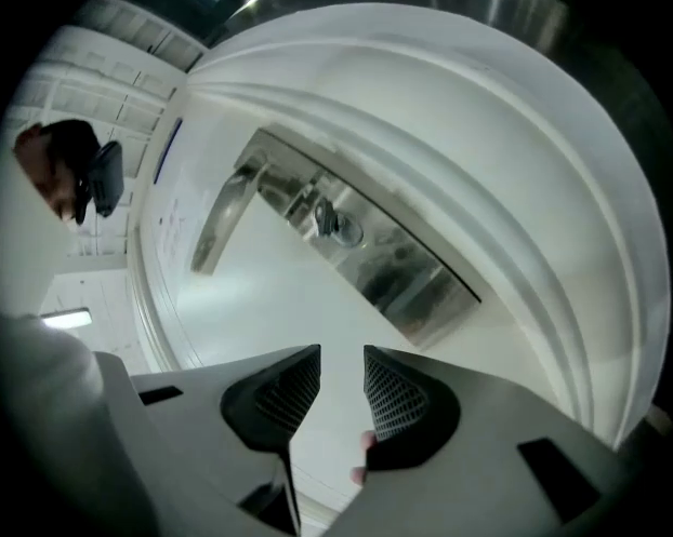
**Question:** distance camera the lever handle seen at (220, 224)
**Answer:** 11.5 centimeters.

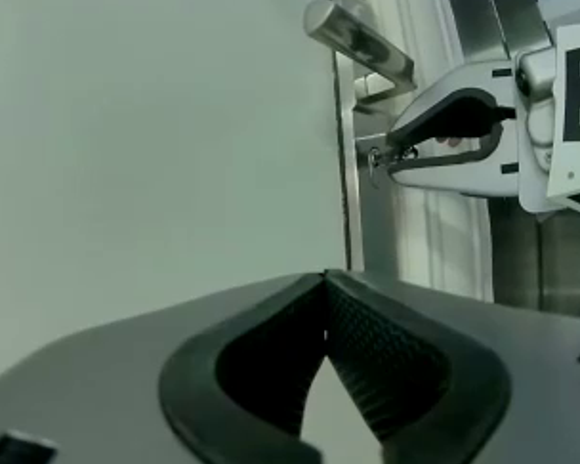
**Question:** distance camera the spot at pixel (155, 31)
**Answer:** 12.5 centimeters.

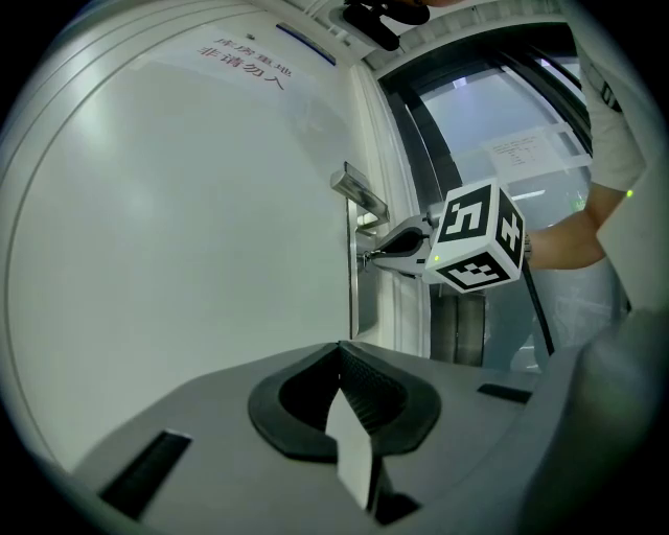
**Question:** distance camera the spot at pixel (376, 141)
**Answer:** 35.1 centimeters.

